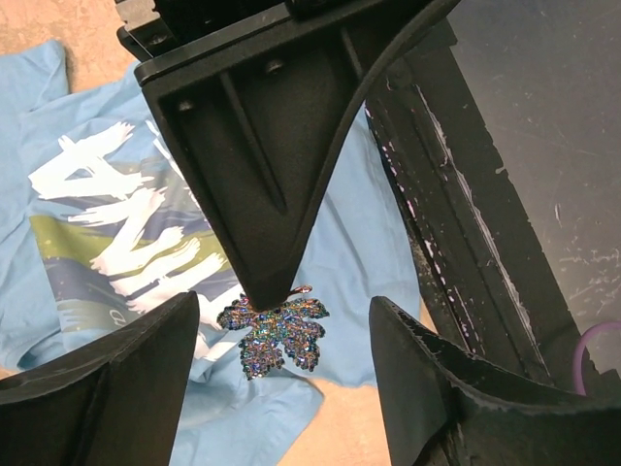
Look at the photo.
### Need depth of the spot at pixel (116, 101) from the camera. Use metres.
0.439 m

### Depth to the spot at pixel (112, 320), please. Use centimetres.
38.7 cm

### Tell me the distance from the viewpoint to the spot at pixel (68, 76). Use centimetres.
44.8 cm

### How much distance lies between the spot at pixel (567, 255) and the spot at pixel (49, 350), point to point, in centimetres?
54.6 cm

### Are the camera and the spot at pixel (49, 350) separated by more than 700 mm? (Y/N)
N

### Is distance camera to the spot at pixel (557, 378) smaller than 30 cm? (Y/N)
N

